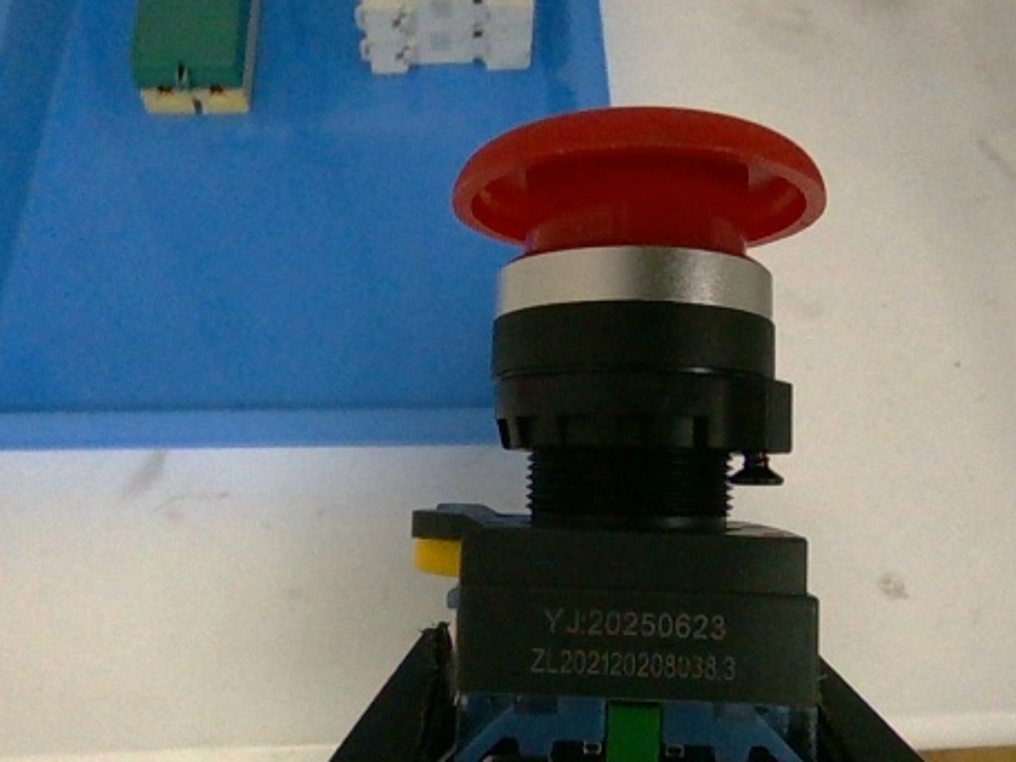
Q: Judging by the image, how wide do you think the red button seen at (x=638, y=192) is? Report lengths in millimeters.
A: 11 millimeters
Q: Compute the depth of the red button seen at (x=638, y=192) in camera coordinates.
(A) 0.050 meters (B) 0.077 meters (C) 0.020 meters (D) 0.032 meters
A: (B) 0.077 meters
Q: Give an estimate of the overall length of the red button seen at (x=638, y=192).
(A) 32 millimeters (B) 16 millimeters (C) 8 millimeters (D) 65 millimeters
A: (A) 32 millimeters
